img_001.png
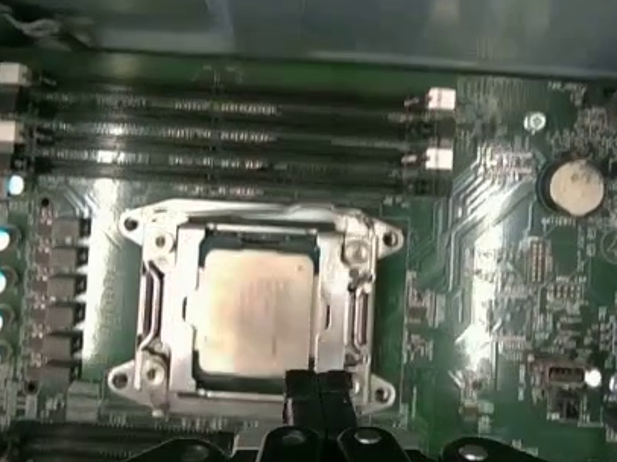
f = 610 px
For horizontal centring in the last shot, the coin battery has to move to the left.
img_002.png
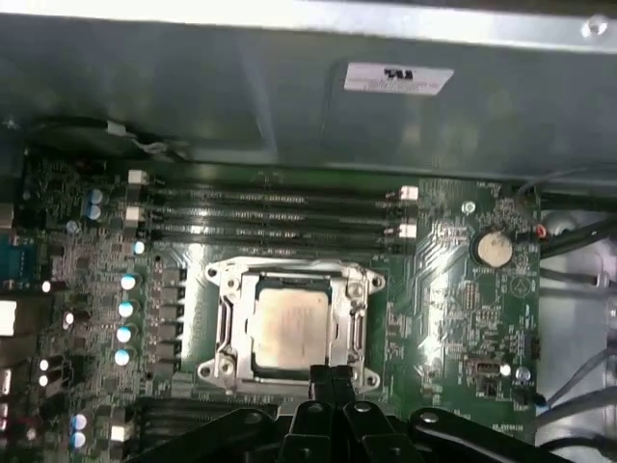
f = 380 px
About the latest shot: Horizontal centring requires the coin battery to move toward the left.
